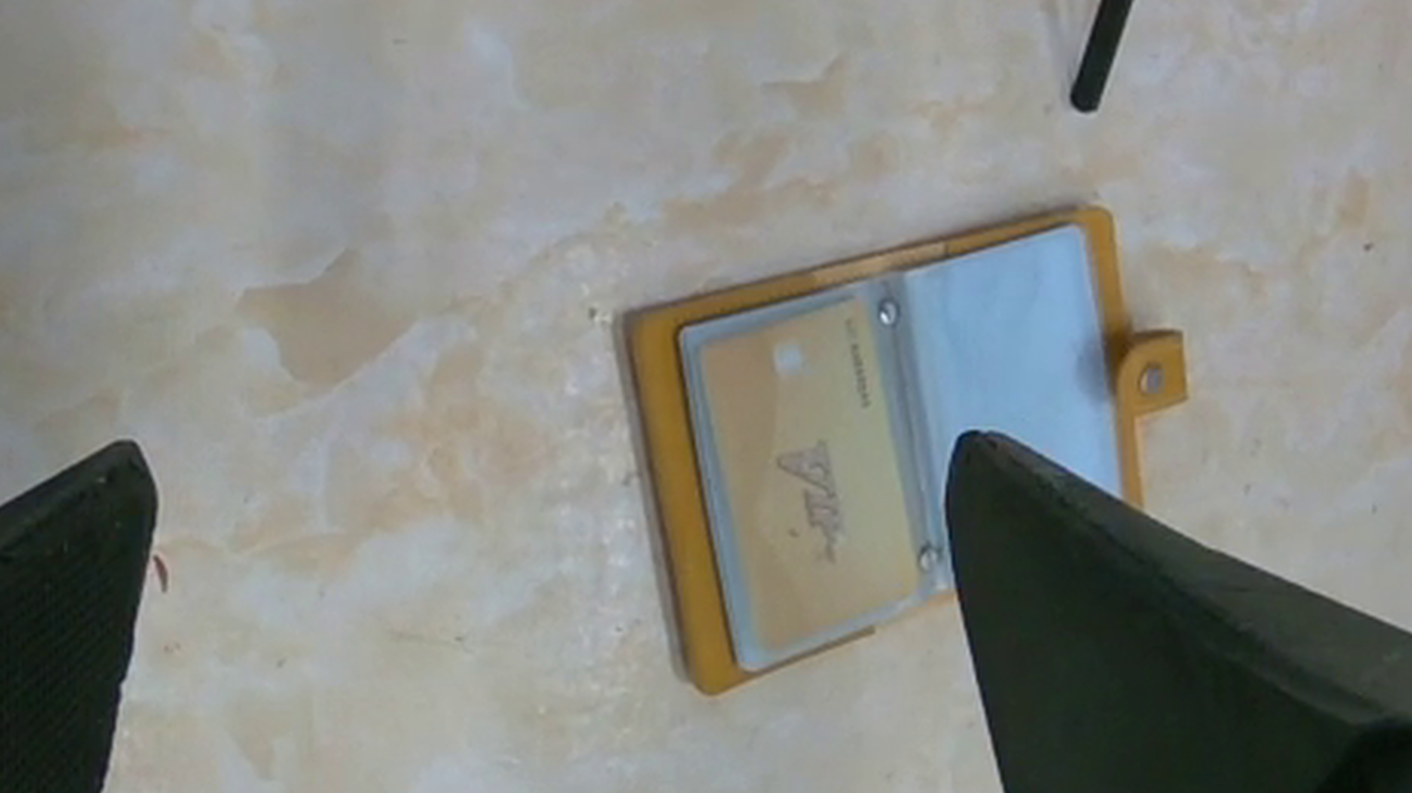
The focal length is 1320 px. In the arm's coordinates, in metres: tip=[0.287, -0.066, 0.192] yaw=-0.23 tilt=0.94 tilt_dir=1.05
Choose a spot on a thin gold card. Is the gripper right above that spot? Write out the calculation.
Thin gold card: pixel (791, 385)
Going straight down, the gripper lands at: (290, 392)
Error right in the image ≈ 0.131 m
Error up in the image ≈ 0.000 m
Image right, in the arm's axes = (cos(yaw), sin(yaw)) = (cos(-0.23), sin(-0.23)) = (0.974, -0.228)
Image up, in the arm's axes = (-sin(yaw), cos(yaw)) = (0.228, 0.974)
Move = error right × image right + error up × image up = 0.131 × (0.974, -0.228) + 0.000 × (0.228, 0.974) = (0.128, -0.030) m
Target = tip + move = (0.287, -0.066) + (0.128, -0.030) = (0.415, -0.096) m
Distance to move = √(0.128² + (-0.030)²) = 0.131 m
Lined up (within 0.02 m)? 0.131 ≥ 0.02, so no
